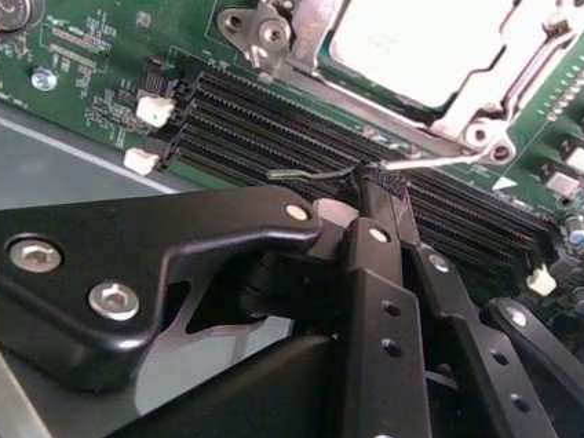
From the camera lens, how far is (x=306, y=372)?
81 millimetres

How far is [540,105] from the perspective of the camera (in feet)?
0.539

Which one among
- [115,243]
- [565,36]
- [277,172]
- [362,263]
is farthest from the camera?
[277,172]

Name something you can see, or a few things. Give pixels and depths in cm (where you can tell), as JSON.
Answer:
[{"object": "silver cpu cover", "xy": [554, 22], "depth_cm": 14.6}, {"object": "thin wire locking lever", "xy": [445, 161]}]

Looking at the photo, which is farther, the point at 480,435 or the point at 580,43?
the point at 580,43

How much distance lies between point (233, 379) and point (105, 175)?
138 millimetres

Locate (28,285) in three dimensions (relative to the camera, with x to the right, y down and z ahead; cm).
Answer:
(-3.3, 0.8, 7.0)

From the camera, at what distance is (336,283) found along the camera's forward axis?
10.4cm

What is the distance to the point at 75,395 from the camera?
0.070m

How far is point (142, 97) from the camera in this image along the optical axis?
6.65 inches

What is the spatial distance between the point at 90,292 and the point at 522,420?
0.207 feet

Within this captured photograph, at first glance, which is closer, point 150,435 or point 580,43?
point 150,435

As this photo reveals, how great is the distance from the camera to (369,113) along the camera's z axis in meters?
0.174

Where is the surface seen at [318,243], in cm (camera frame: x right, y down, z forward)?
(0.6, 0.5, 11.5)

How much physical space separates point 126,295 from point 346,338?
33 mm

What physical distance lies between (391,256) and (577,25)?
8.9 centimetres

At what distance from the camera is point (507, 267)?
20.1cm

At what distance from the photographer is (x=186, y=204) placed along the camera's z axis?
3.90 inches
